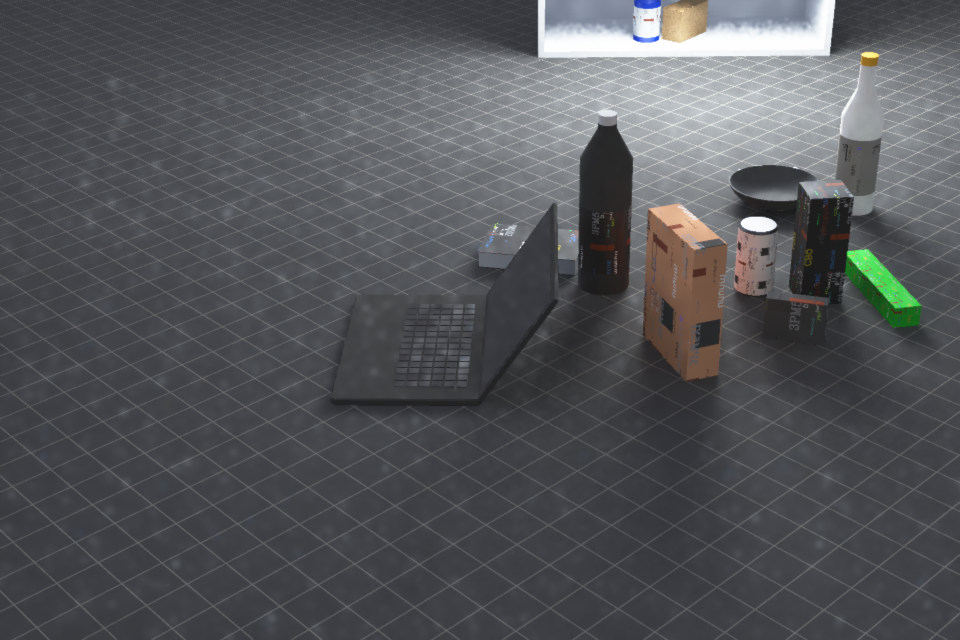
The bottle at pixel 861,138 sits 8 ft from the camera.
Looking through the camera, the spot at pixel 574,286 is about 8 ft away.
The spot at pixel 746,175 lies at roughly 9 ft from the camera.
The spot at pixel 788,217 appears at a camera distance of 9 ft.
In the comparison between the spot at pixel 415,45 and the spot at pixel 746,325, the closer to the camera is the spot at pixel 746,325.
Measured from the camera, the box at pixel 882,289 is 8 ft away.
